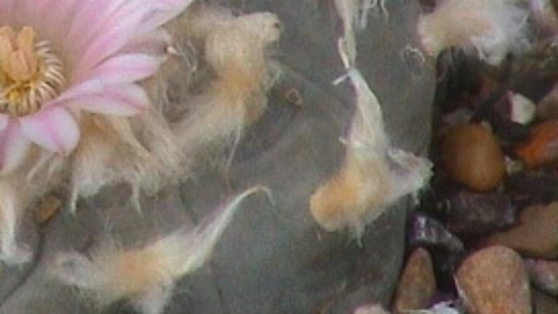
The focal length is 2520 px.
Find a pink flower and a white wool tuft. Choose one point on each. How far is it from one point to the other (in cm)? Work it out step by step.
Pink flower: pixel (19, 15), depth ≈ 22.9 cm
White wool tuft: pixel (146, 265), depth ≈ 21.5 cm
Difference in the image plane ≈ 2.4 cm
Depth difference = 22.9 − 21.5 = 1.4 cm
Distance = √(difference in the image plane² + depth difference²) = √(2.4² + 1.4²) = 2.8 cm
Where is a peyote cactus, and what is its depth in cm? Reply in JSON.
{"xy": [33, 95], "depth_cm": 22.2}
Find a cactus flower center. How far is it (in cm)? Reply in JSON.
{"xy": [19, 72], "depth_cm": 22.2}
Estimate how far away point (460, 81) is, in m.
0.27
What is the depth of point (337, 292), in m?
0.23
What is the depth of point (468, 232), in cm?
25.6
